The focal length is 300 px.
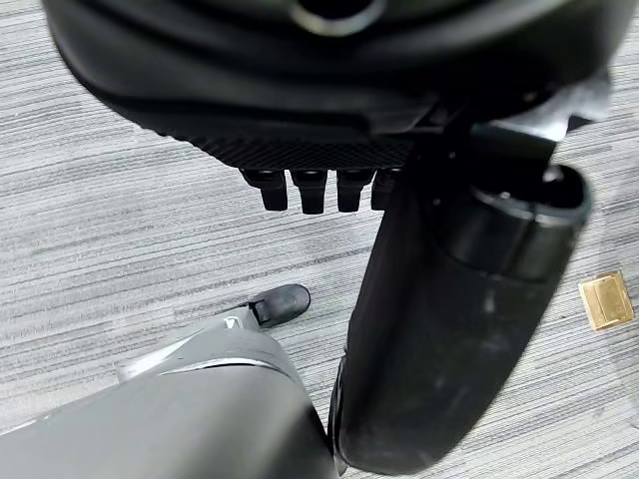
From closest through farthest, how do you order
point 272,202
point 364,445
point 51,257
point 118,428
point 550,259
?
point 550,259
point 364,445
point 118,428
point 272,202
point 51,257

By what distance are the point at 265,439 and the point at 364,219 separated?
0.56 m

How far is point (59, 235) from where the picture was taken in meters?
0.57

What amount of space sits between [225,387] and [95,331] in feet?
1.98

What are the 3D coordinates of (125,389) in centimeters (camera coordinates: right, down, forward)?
(-8.3, 5.5, 12.0)

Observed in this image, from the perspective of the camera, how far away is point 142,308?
22.31 inches

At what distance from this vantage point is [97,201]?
58.7 centimetres

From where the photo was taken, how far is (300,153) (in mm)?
77

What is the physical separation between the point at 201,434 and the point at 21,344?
0.70m

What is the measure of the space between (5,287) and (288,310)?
52.3 centimetres

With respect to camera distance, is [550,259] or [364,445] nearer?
[550,259]

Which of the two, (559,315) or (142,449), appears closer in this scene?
(142,449)

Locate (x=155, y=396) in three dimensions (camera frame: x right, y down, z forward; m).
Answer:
(-0.066, 0.053, 0.111)

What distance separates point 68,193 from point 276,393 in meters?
0.70

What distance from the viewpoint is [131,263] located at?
57.6cm

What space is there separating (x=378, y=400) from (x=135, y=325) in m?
0.64

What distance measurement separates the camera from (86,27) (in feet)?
0.13

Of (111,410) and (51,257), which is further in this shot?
(51,257)

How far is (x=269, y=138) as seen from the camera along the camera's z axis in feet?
0.20

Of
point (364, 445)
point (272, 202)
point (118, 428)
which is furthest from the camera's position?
point (272, 202)

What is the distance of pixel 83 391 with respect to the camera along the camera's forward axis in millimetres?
539

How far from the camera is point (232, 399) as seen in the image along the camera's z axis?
0.353 ft

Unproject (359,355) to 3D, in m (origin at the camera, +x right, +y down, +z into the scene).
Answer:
(0.005, 0.023, 0.065)
